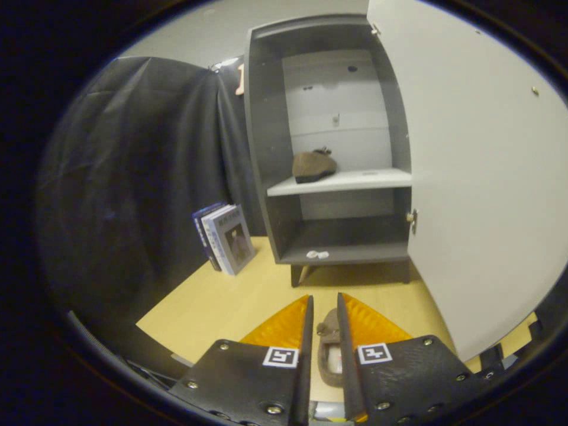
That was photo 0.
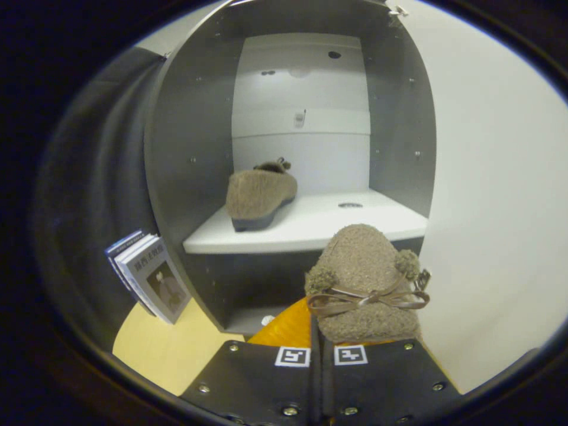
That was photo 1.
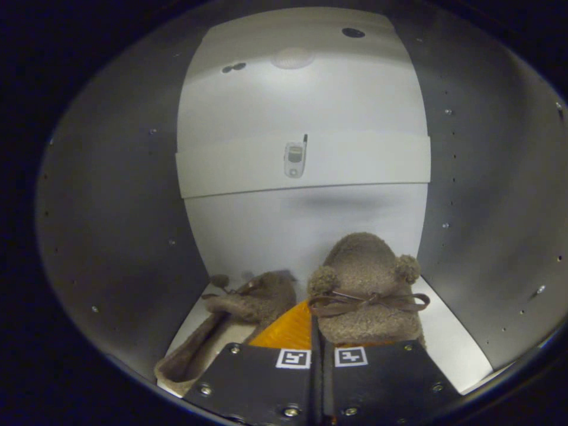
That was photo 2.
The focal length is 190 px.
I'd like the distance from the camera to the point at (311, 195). Around 230 mm.
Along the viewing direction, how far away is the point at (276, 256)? Looks like 269 mm.
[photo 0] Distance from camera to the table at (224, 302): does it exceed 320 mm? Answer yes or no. yes
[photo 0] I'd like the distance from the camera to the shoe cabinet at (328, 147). Approximately 629 mm.
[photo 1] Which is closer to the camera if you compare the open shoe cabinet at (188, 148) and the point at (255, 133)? That's the open shoe cabinet at (188, 148).
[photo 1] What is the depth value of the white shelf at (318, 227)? Estimated at 238 mm.
